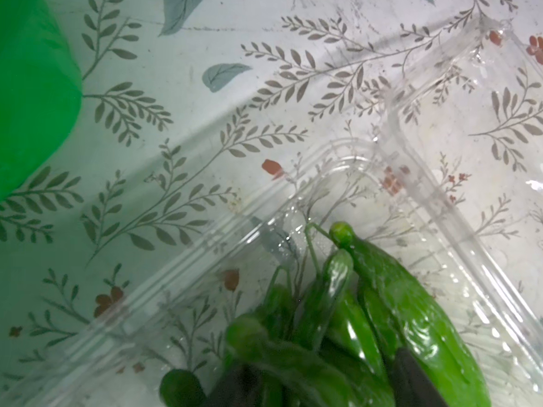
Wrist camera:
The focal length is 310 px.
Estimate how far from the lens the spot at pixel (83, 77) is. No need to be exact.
15cm
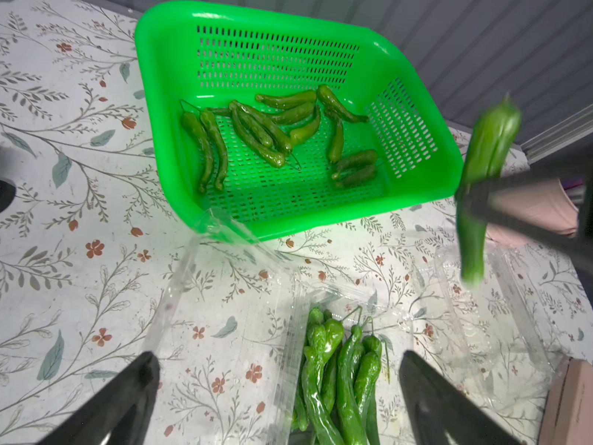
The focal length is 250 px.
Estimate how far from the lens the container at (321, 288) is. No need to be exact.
31cm
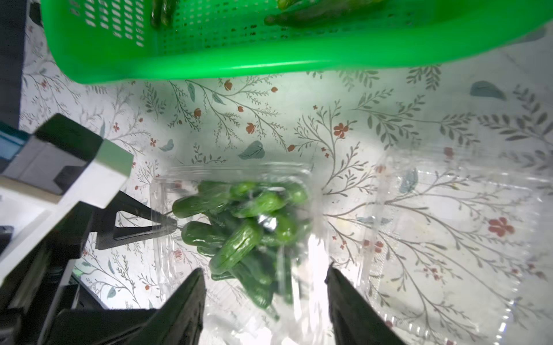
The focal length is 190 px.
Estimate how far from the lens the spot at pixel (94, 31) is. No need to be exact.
20cm
